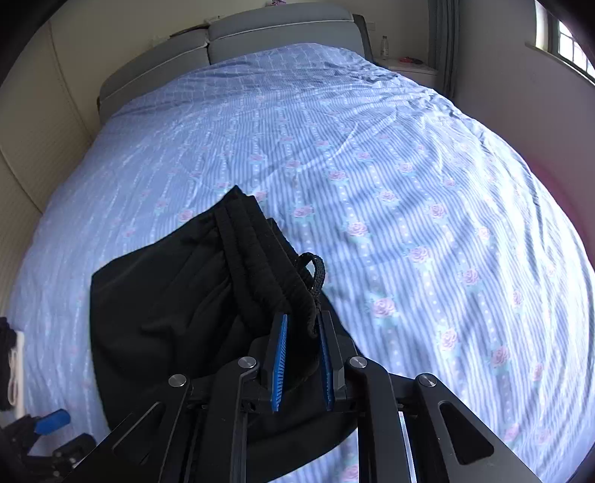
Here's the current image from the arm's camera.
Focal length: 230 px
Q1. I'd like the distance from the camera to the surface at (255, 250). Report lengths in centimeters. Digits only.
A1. 18.1

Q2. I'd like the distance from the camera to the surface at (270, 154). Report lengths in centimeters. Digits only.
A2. 33.5

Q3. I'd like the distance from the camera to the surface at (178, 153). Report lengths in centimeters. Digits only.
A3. 39.9

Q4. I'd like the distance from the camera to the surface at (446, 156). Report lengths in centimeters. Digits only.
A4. 29.8

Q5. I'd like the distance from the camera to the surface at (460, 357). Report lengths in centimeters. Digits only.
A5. 14.2

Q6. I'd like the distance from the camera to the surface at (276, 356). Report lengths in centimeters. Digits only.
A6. 7.7

